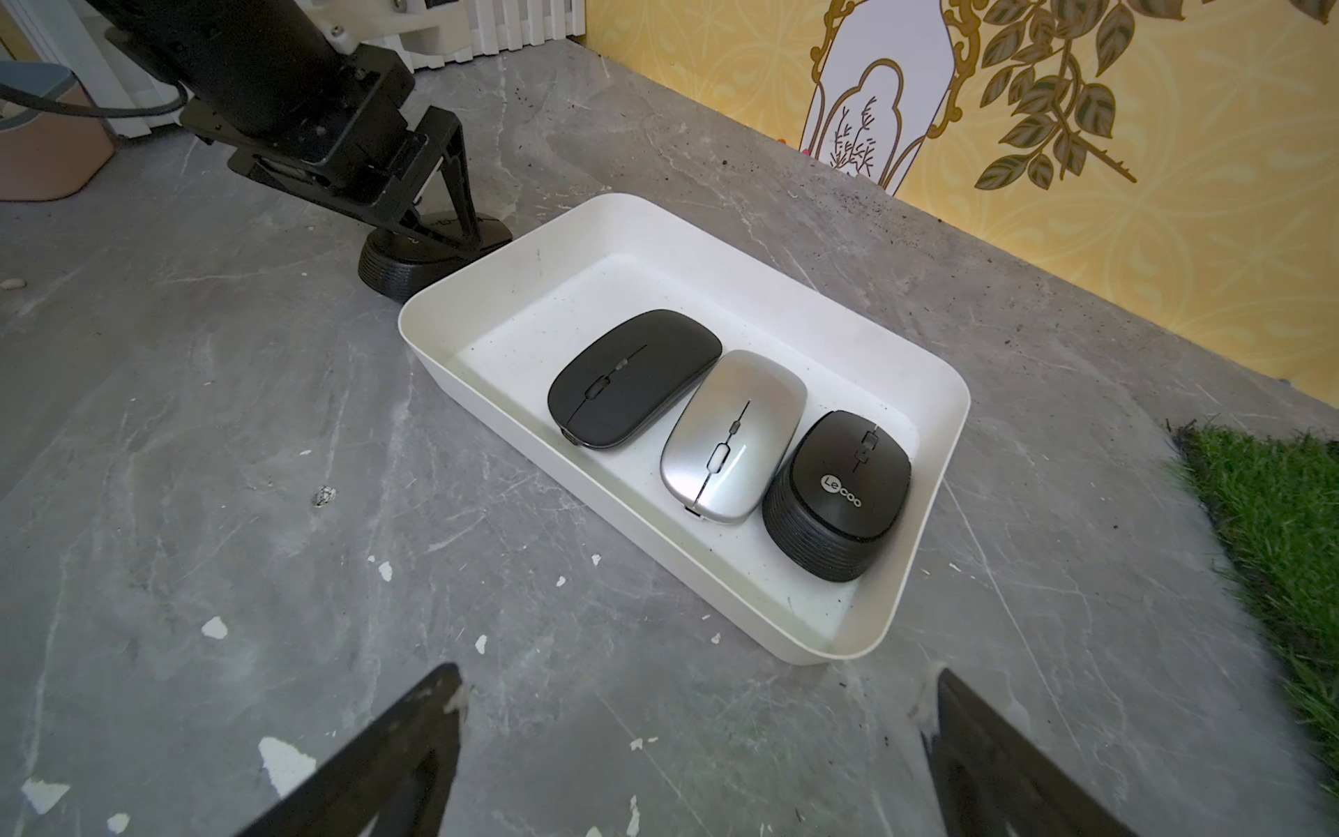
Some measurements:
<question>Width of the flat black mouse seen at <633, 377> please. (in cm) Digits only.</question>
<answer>5.8</answer>
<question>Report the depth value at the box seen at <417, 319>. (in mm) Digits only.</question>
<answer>258</answer>
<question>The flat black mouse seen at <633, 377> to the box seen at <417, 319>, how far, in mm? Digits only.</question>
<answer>122</answer>
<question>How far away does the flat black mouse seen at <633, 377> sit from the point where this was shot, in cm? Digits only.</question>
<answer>26.9</answer>
